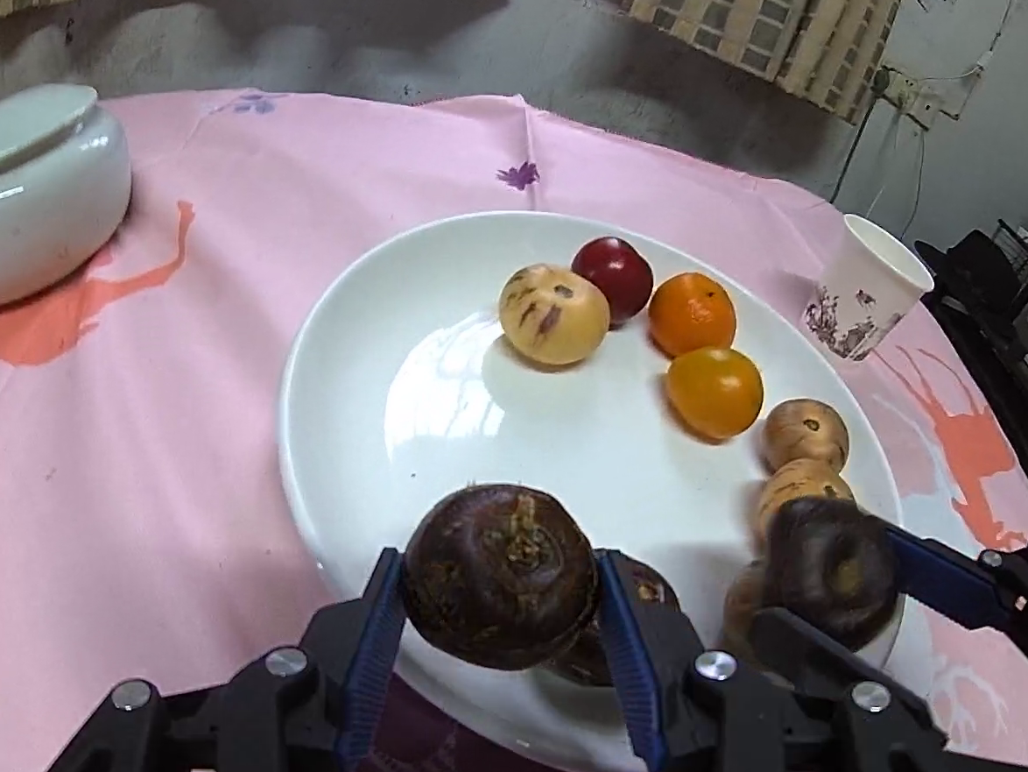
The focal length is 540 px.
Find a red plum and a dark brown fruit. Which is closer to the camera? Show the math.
Red plum: at (612, 275), depth ≈ 23.4 cm
Dark brown fruit: at (499, 574), depth ≈ 10.1 cm
Depths: 10.1 < 23.4
Closer: dark brown fruit
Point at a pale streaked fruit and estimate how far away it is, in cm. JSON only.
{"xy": [551, 315], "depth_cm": 20.5}
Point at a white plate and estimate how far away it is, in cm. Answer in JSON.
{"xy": [376, 429], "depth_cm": 18.4}
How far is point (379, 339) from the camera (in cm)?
20.2
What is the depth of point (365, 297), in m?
0.20
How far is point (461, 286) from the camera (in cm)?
23.3
